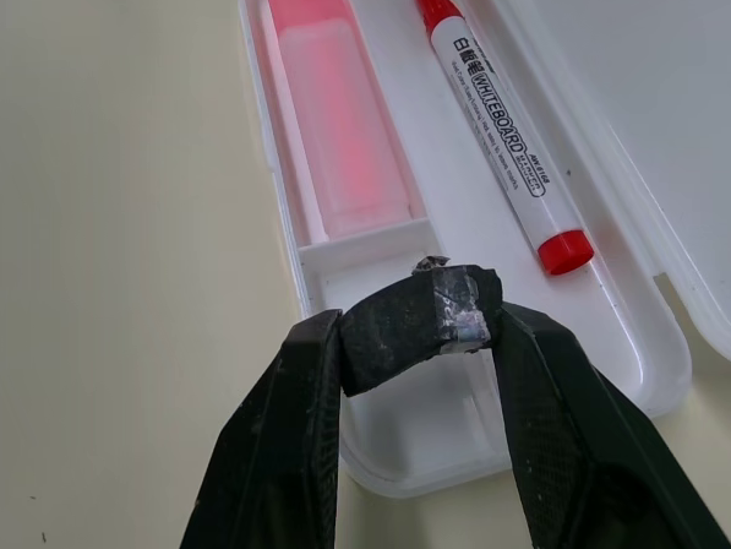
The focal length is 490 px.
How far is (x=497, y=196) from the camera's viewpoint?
0.146 meters

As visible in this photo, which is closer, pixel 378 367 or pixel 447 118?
pixel 378 367

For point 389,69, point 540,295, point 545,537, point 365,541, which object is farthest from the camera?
point 389,69

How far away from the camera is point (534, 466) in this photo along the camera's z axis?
0.074 m

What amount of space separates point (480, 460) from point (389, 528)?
0.087 ft

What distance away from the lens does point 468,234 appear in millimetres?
142

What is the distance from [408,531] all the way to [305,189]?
0.098 m

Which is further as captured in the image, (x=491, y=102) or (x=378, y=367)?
(x=491, y=102)

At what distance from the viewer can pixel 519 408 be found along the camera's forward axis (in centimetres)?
8.1

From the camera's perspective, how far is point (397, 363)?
9.0cm

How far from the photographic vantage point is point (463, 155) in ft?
0.502

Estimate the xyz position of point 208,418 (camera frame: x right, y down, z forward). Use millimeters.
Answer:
(-40, 37, 124)

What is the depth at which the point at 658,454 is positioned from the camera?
0.198ft

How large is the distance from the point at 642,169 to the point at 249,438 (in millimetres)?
128

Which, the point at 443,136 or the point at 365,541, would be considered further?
the point at 443,136

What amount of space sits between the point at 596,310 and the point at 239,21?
0.539 ft

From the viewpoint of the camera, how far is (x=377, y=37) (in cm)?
17.4

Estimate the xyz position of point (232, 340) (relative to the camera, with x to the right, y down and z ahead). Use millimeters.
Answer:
(-37, 18, 133)

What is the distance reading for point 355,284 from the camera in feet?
0.445

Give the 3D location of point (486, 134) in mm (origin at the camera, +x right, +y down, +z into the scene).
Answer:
(37, -43, 147)

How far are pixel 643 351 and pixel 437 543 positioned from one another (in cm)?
7.1

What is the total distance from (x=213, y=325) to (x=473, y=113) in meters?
0.102

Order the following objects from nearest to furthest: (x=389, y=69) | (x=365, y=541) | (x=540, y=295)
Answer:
(x=365, y=541) < (x=540, y=295) < (x=389, y=69)
